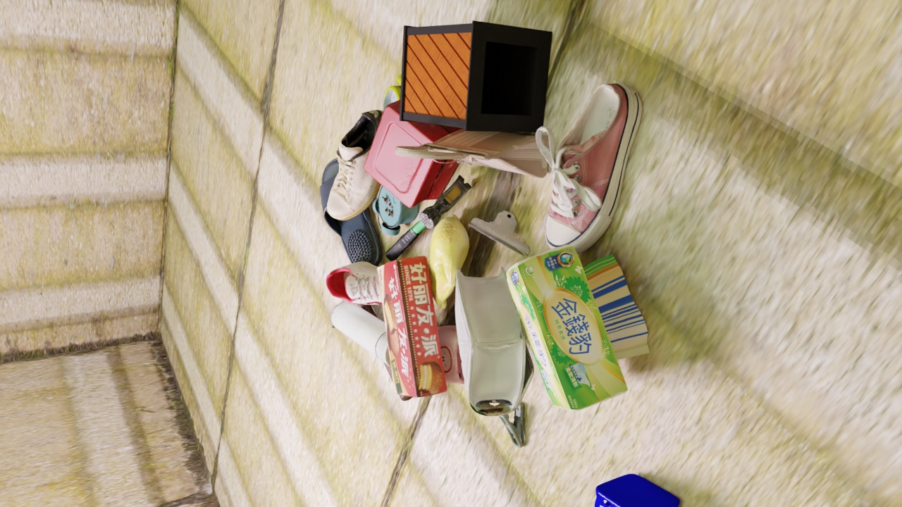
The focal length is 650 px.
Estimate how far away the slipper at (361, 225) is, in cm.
137.1
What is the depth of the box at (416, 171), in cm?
111.7
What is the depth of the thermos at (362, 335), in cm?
129.5
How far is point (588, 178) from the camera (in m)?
0.790
